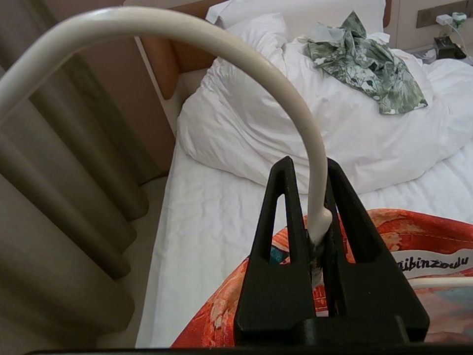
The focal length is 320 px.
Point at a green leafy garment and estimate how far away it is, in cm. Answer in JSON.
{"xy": [357, 59], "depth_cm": 93.3}
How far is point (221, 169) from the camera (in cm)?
120.2
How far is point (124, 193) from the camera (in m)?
1.812
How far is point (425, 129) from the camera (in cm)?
97.5
